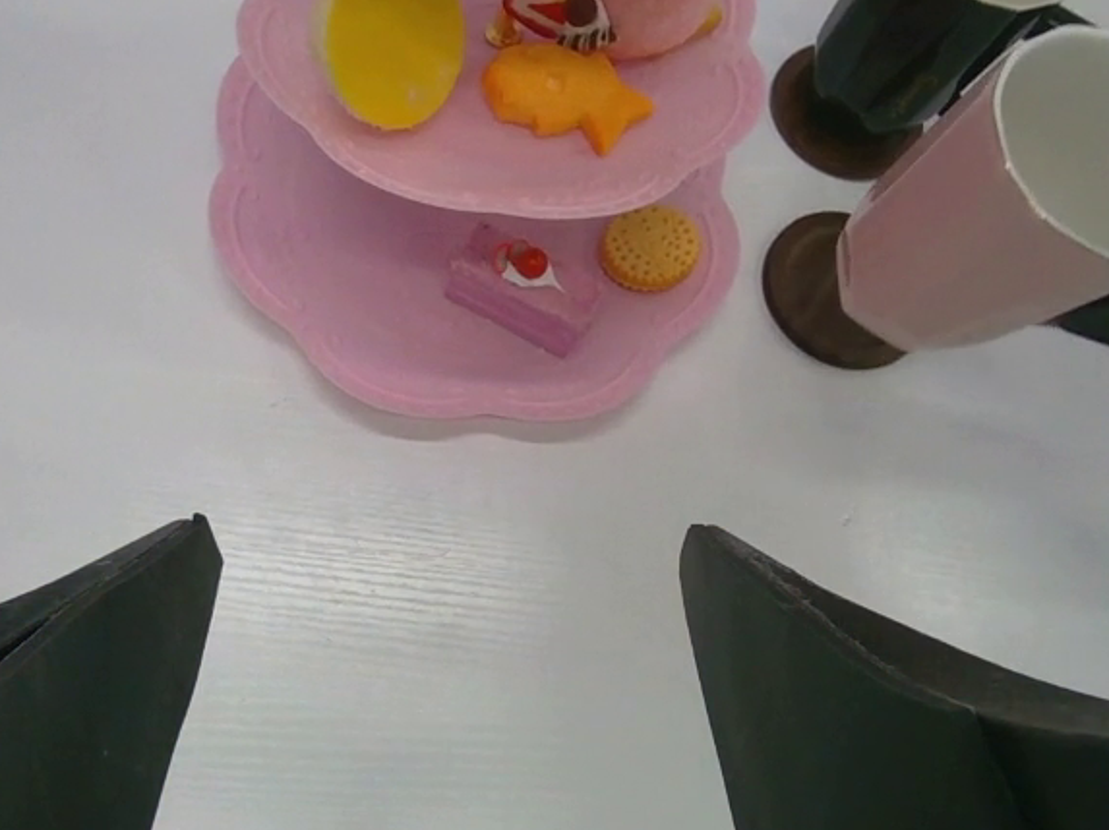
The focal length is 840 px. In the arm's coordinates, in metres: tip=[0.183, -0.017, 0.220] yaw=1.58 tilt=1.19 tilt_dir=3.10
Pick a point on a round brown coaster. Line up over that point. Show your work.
Round brown coaster: at (800, 264)
Going straight down, the gripper lands at: (410, 631)
Gap right in the image ≈ 0.197 m
Gap up in the image ≈ 0.188 m
Image right, in the arm's axes = (cos(yaw), sin(yaw)) = (cos(1.58), sin(1.58)) = (-0.009, 1.000)
Image up, in the arm's axes = (-sin(yaw), cos(yaw)) = (-1.000, -0.009)
Move = gap right · image right + gap up · image up = 0.197 · (-0.009, 1.000) + 0.188 · (-1.000, -0.009) = (-0.190, 0.195) m
New position = tip + move = (0.183, -0.017) + (-0.190, 0.195) = (-0.007, 0.178) m
Length of the move = √((-0.190)² + 0.195²) = 0.272 m
Already lined up (within 0.02 m)? 0.272 ≥ 0.02, so no
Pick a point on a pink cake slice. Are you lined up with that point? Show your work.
Pink cake slice: at (548, 316)
Going straight down, the gripper lands at: (410, 631)
Gap right in the image ≈ 0.057 m
Gap up in the image ≈ 0.135 m
Image right, in the arm's axes = (cos(yaw), sin(yaw)) = (cos(1.58), sin(1.58)) = (-0.009, 1.000)
Image up, in the arm's axes = (-sin(yaw), cos(yaw)) = (-1.000, -0.009)
Move = gap right · image right + gap up · image up = 0.057 · (-0.009, 1.000) + 0.135 · (-1.000, -0.009) = (-0.136, 0.056) m
New position = tip + move = (0.183, -0.017) + (-0.136, 0.056) = (0.047, 0.039) m
Length of the move = √((-0.136)² + 0.056²) = 0.147 m
Lined up (within 0.02 m)? 0.147 ≥ 0.02, so no
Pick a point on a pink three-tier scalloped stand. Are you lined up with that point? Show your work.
Pink three-tier scalloped stand: at (349, 206)
Going straight down, the gripper lands at: (410, 631)
Gap right in the image ≈ -0.035 m
Gap up in the image ≈ 0.202 m
Image right, in the arm's axes = (cos(yaw), sin(yaw)) = (cos(1.58), sin(1.58)) = (-0.009, 1.000)
Image up, in the arm's axes = (-sin(yaw), cos(yaw)) = (-1.000, -0.009)
Move = gap right · image right + gap up · image up = -0.035 · (-0.009, 1.000) + 0.202 · (-1.000, -0.009) = (-0.202, -0.037) m
New position = tip + move = (0.183, -0.017) + (-0.202, -0.037) = (-0.019, -0.054) m
Length of the move = √((-0.202)² + (-0.037)²) = 0.205 m
Lined up (within 0.02 m)? 0.205 ≥ 0.02, so no
